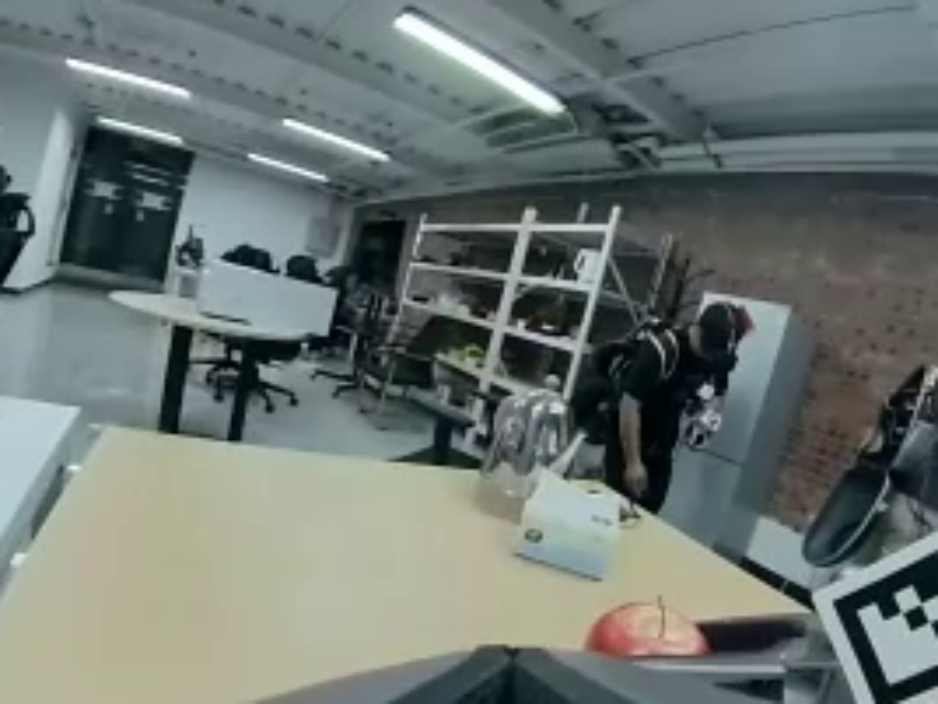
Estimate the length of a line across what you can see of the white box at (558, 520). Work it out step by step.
Physical size: about 13.2 cm
Endpoints: (523, 510), (616, 538)
Apparent size = sqrt((616 - 523)^2 + (538 - 510)^2) = 97 px
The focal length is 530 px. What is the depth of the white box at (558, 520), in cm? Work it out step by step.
Distance from the camera = focal length * physical size / apparent size = 530 * 13.2 / 97 = 72.1 cm
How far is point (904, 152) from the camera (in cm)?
220.7
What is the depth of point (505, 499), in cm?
85.0
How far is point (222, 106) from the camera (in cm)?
451.6
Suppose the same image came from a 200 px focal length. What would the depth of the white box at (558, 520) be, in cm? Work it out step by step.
Distance from the camera = focal length * physical size / apparent size = 200 * 13.2 / 97 = 27.2 cm
